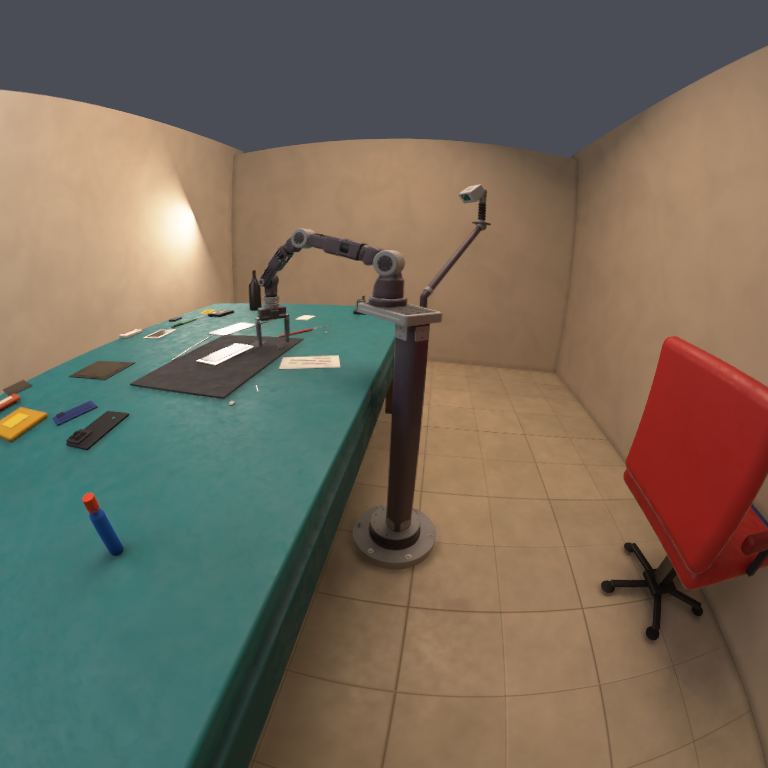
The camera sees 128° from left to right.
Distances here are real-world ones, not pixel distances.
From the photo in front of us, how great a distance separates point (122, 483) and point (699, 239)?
8.120 feet

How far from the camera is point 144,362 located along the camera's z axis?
1.215 meters

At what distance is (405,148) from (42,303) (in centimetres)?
334.9

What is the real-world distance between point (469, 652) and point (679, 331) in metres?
1.886

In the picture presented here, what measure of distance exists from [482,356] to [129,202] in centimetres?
364.4

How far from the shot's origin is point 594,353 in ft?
8.331

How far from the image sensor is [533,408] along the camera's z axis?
8.718ft

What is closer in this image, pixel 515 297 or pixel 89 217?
pixel 89 217

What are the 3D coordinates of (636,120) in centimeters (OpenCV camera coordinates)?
(180.0, -187.8, 144.3)

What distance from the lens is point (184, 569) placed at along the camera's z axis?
398 mm

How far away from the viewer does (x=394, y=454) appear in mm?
1183

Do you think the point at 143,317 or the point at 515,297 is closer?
the point at 143,317

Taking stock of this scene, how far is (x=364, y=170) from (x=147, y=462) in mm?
3345

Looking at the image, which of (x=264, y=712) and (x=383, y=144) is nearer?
(x=264, y=712)

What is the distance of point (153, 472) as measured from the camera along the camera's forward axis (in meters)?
0.594

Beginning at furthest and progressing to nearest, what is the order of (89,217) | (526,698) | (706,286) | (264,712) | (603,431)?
1. (603,431)
2. (89,217)
3. (706,286)
4. (526,698)
5. (264,712)

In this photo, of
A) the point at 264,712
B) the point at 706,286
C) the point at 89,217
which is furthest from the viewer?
the point at 89,217

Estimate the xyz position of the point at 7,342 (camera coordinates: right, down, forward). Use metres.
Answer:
(-2.199, -0.242, 1.113)

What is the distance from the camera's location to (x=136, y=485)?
548mm

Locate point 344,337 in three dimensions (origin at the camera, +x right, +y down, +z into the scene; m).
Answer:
(-0.185, -0.218, 1.592)

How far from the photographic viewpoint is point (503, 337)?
3.440 meters

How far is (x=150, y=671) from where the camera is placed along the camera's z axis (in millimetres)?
236

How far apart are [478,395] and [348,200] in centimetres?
230.9
